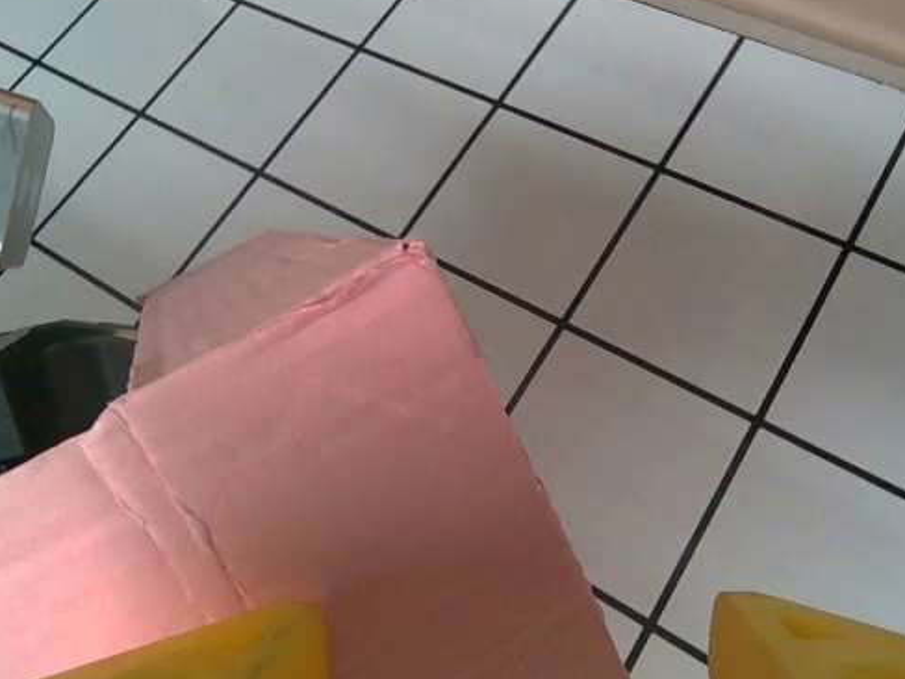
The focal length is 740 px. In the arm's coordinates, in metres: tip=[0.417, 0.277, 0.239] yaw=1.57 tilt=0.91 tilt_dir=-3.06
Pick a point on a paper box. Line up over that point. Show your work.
Paper box: pixel (310, 442)
Going straight down, the gripper lands at: (521, 641)
Error right in the image ≈ -0.022 m
Error up in the image ≈ 0.021 m
Image right, in the arm's axes = (cos(yaw), sin(yaw)) = (cos(1.57), sin(1.57)) = (0.001, 1.000)
Image up, in the arm's axes = (-sin(yaw), cos(yaw)) = (-1.000, 0.001)
Move = error right * image right + error up * image up = -0.022 * (0.001, 1.000) + 0.021 * (-1.000, 0.001) = (-0.021, -0.022) m
Goal = tip + move = (0.417, 0.277) + (-0.021, -0.022) = (0.396, 0.255) m
Distance to move = sqrt((-0.021)^2 + (-0.022)^2) = 0.030 m
Lined up already (within 0.02 m)? 0.030 >= 0.02, so no
